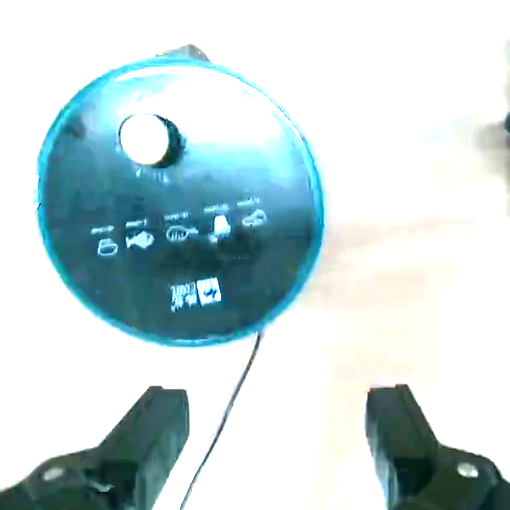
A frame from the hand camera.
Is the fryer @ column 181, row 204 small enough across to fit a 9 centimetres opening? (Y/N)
N
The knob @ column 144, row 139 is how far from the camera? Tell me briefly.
Approximately 26.8 centimetres.
